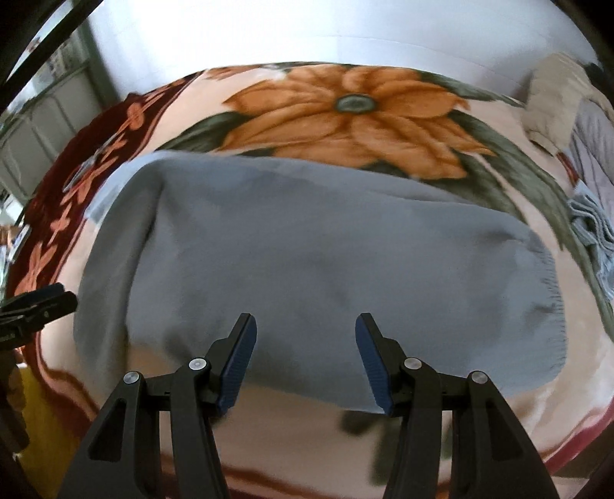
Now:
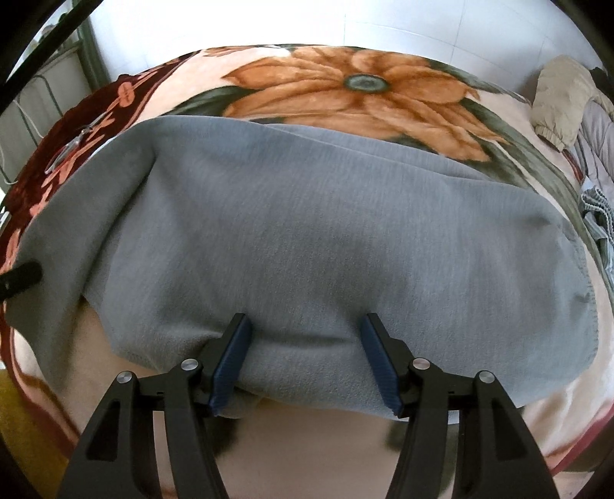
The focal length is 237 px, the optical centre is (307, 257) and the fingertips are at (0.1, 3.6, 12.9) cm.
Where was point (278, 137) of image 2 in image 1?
[263, 175]
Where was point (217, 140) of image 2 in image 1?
[215, 180]
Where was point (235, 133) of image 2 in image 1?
[228, 171]
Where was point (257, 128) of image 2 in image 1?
[245, 167]
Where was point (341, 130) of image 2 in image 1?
[321, 161]
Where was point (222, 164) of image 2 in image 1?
[219, 197]
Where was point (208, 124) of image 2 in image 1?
[207, 165]
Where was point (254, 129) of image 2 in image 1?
[243, 167]
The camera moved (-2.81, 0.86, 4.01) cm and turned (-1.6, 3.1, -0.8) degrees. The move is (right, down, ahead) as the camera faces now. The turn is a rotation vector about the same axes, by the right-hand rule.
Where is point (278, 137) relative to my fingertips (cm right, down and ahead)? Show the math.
Same point in image 1: (263, 175)
Lens distortion: too large to triangulate
Depth by eye ≈ 15.8 cm
Right of the camera ≈ -2.2 cm
Down from the camera ≈ -8.8 cm
Offset = (right, down, depth) - fingertips = (-2.2, -8.8, 15.8) - (0.1, 3.6, 12.9) = (-2.3, -12.4, 2.9) cm
Would closing now pinch that exact spot? no
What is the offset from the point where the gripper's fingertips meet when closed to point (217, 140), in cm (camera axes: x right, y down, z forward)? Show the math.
Same point in image 1: (215, 180)
Lens distortion: too large to triangulate
Depth by eye ≈ 15.4 cm
Right of the camera ≈ -6.8 cm
Down from the camera ≈ -8.8 cm
Offset = (right, down, depth) - fingertips = (-6.8, -8.8, 15.4) - (0.1, 3.6, 12.9) = (-6.9, -12.4, 2.5) cm
Would closing now pinch that exact spot? no
